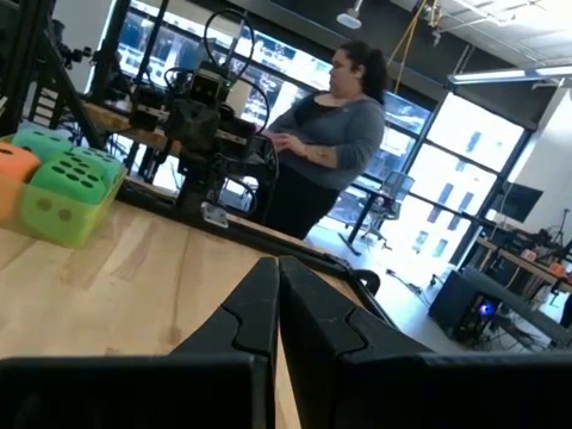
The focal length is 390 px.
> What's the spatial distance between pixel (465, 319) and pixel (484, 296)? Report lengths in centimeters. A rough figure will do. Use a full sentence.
A string stretched from pixel (465, 319) to pixel (484, 296) would measure 25 cm.
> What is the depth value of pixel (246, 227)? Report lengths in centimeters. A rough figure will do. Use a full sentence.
From the viewpoint of this photo, pixel (246, 227) is 83 cm away.
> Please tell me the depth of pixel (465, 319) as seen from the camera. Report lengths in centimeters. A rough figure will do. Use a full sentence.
The depth of pixel (465, 319) is 333 cm.
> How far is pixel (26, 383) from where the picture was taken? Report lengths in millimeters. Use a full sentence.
Pixel (26, 383) appears at a camera distance of 32 mm.
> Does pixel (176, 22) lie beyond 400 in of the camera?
nope
